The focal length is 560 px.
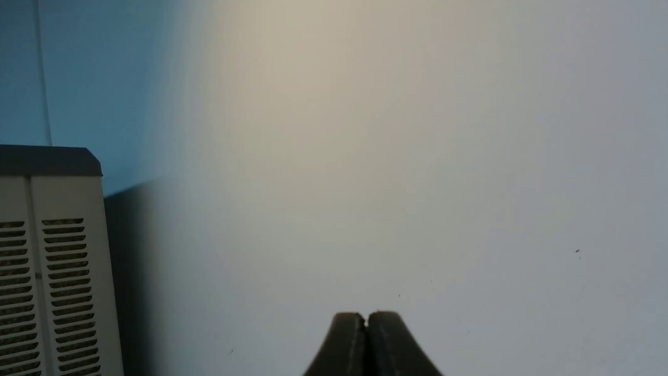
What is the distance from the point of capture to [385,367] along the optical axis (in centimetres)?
9.0

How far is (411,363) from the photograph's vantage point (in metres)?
0.09

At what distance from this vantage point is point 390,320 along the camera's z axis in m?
0.11

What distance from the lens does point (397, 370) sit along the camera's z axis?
3.46 inches
